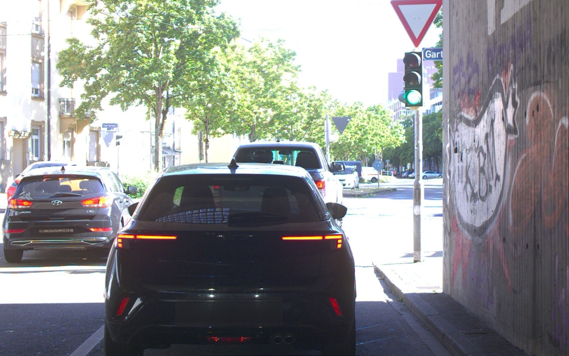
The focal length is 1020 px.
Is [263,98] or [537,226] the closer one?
[537,226]

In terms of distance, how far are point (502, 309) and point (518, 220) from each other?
3.07ft

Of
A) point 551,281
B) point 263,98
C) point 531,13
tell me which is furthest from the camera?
point 263,98

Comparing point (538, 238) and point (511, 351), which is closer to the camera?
point (538, 238)

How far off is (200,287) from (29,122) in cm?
4840

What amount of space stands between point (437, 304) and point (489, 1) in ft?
10.8

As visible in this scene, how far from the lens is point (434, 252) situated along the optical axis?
17078 mm

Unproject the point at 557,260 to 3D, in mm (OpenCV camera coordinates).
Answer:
(1918, 595, 7085)

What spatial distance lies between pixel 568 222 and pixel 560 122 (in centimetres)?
72

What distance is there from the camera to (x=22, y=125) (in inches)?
2063

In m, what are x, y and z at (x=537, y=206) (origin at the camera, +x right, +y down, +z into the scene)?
(1.91, 0.24, 7.61)

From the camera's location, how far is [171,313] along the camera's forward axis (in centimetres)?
652

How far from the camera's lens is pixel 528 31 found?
311 inches

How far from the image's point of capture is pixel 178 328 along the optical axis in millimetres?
6504

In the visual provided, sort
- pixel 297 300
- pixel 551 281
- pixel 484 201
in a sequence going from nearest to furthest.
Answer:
pixel 297 300 → pixel 551 281 → pixel 484 201

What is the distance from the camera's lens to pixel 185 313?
6.50m

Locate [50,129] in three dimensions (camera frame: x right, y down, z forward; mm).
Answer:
(-12792, -2465, 55958)

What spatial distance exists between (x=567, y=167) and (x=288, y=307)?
207 cm

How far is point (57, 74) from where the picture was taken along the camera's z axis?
5632 cm

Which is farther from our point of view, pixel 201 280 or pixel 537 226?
pixel 537 226

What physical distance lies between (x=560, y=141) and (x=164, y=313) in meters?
2.93

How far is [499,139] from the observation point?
9002 millimetres

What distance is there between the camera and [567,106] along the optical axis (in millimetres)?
6790
